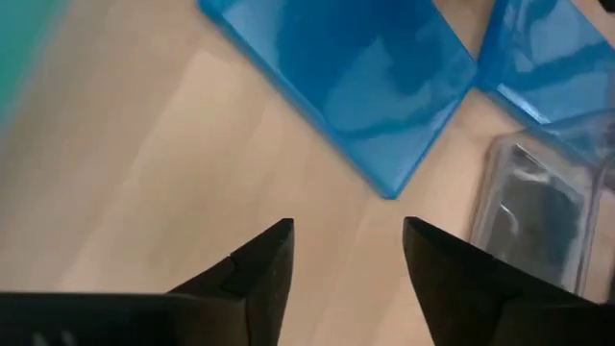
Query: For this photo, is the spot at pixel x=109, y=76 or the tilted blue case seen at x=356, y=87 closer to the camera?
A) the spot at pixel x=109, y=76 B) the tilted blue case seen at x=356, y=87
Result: A
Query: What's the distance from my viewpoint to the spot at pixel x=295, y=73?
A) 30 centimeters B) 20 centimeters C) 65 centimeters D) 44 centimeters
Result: B
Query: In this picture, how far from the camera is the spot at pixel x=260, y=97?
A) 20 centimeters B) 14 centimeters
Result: A
